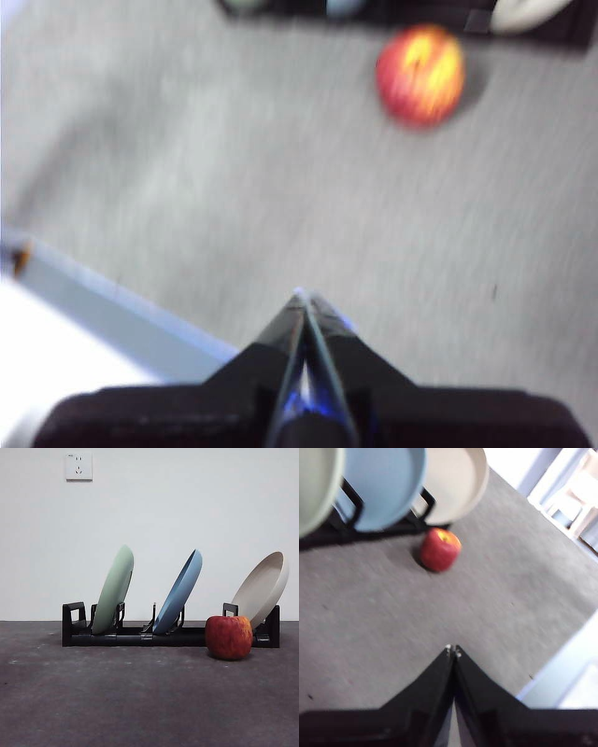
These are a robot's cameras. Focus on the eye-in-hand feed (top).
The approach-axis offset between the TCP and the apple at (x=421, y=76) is 23.2 centimetres.
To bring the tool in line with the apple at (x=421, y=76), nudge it right.
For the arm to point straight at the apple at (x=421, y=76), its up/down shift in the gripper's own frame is 6.0 centimetres up.
